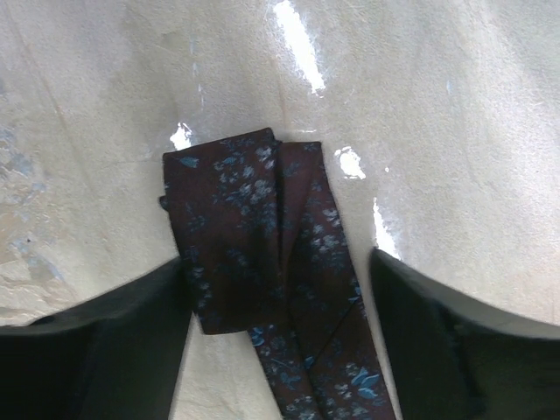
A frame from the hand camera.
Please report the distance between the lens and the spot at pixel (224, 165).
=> 11 centimeters
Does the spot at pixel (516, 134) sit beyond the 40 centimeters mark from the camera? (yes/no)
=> no
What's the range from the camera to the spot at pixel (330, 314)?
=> 15 centimeters
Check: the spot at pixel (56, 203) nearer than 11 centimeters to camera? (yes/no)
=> no
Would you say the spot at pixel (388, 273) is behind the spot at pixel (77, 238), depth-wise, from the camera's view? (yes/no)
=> no
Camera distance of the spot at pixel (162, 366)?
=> 10 centimeters
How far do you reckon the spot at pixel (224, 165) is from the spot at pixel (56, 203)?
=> 9 centimeters
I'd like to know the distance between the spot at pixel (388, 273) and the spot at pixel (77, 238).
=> 13 centimeters
